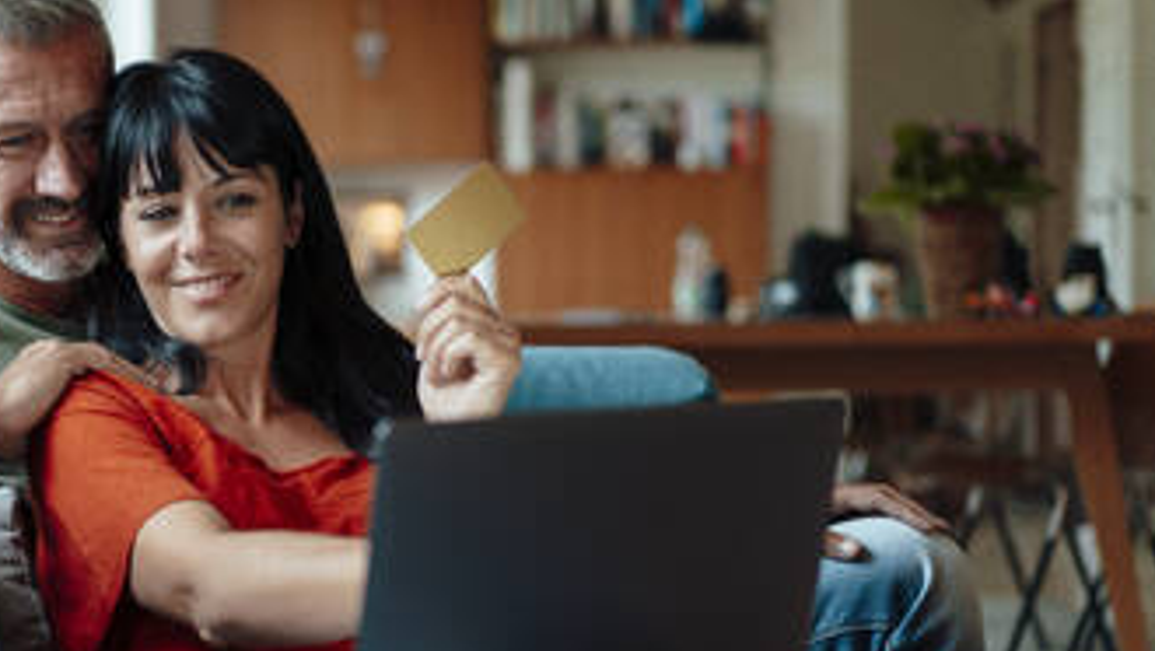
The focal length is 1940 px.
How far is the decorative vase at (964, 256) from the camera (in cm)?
397.1
